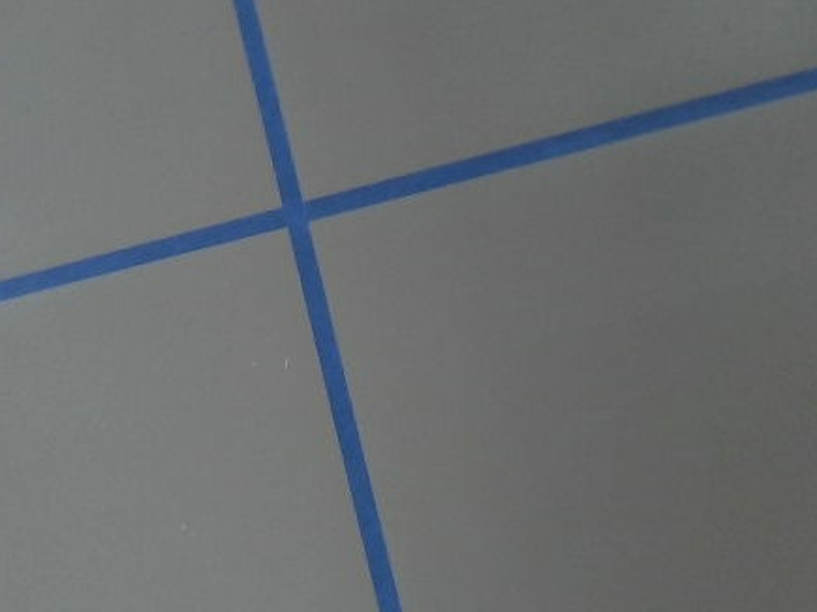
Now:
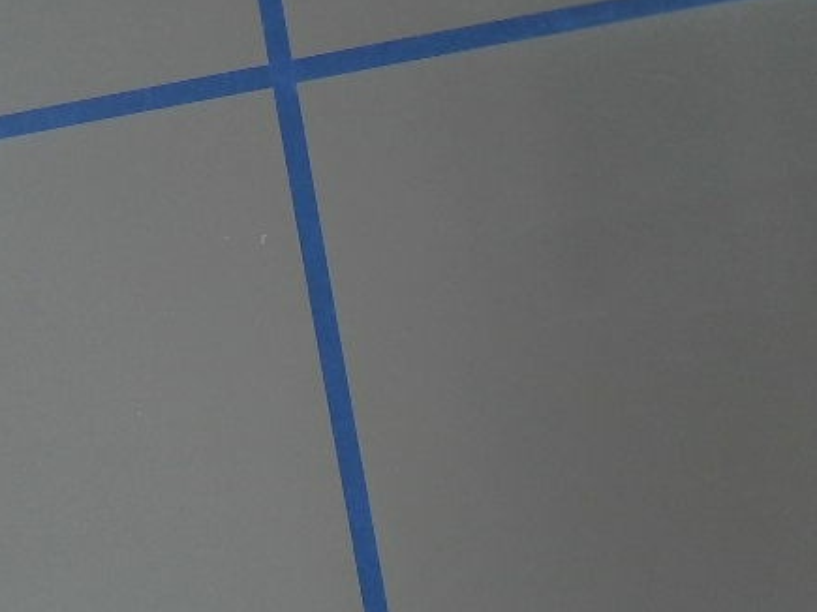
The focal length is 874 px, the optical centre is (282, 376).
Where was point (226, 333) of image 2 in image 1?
[258, 450]
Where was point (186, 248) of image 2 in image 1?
[218, 376]
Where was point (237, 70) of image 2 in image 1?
[255, 214]
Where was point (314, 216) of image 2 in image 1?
[331, 341]
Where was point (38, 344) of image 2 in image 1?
[91, 469]
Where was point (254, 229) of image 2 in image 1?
[278, 356]
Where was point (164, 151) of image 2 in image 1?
[194, 290]
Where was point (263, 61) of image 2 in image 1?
[277, 204]
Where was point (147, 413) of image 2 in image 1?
[191, 528]
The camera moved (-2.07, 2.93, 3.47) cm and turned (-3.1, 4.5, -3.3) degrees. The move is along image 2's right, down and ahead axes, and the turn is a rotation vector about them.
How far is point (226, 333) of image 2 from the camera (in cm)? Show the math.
Same point in image 1: (258, 450)
Lens distortion: small
Without the rotation = (258, 450) rotated by (3.1, -4.5, 3.3) degrees = (186, 399)
Parallax in y = 399 - 333 = 66 px
Pixels from centre = 399 - 376 = 23 px
Depth = (focal length · move down - pixels from centre · move ahead) / parallax = (874 · 2.93 - 23 · 3.47) / 66 = (2560.82 - 79.81) / 66 = 2481.01 / 66 = 37.6 cm
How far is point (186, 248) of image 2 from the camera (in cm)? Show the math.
Same point in image 1: (218, 376)
Lens distortion: small
Without the rotation = (218, 376) rotated by (3.1, -4.5, 3.3) degrees = (150, 323)
Parallax in y = 323 - 248 = 75 px
Pixels from centre = 323 - 376 = -53 px
Depth = (focal length · move down - pixels from centre · move ahead) / parallax = (874 · 2.93 - (-53) · 3.47) / 75 = (2560.82 - (-183.91)) / 75 = 2744.73 / 75 = 36.6 cm
